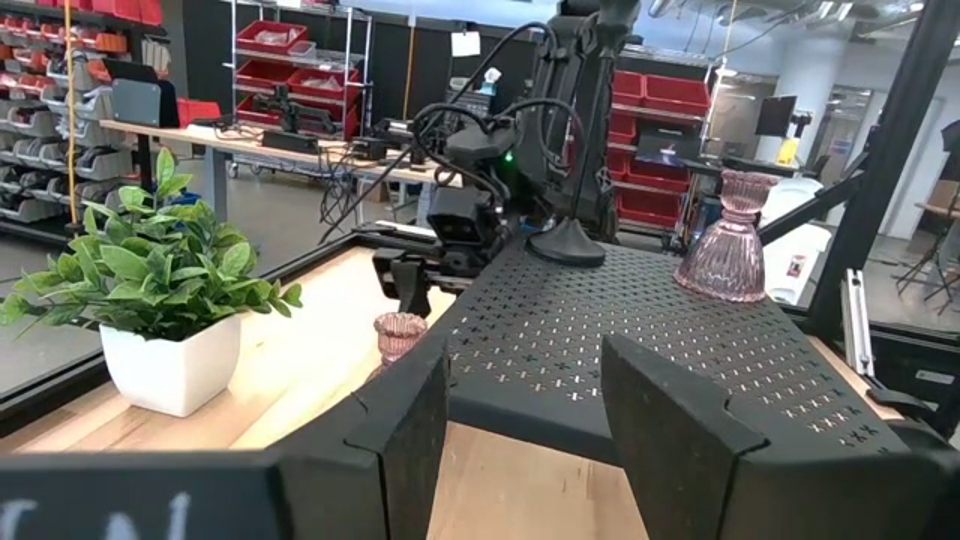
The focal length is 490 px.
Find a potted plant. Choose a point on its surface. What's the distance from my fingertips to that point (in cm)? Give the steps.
Where the fingertips would meet: at (529, 360), depth ≈ 11.0 cm
Potted plant: at (152, 278), depth ≈ 29.6 cm
Ahead = object depth - fingertip depth = 29.6 - 11.0 = 18.6 cm
Right of the fingertips ≈ -21.4 cm
Down from the fingertips ≈ -1.7 cm
Total distance = √(ahead² + right² + down²) = √(18.6² + (-21.4)² + (-1.7)²) = 28.4 cm
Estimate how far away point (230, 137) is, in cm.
223.9
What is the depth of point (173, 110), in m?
2.272
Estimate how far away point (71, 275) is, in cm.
31.7
